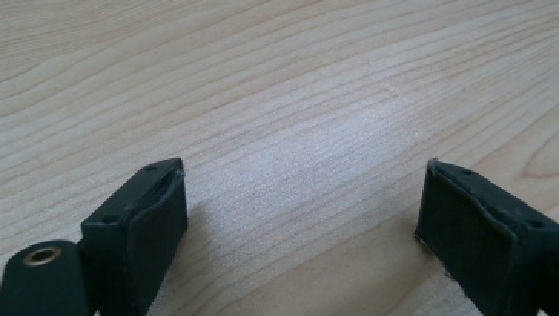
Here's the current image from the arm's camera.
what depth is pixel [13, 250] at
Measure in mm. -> 100 mm
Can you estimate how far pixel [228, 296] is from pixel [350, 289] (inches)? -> 1.4 in
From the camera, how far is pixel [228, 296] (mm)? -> 97 mm
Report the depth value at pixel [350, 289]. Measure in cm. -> 9.9 cm
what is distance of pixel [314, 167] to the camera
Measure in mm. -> 117 mm
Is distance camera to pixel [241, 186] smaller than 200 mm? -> yep
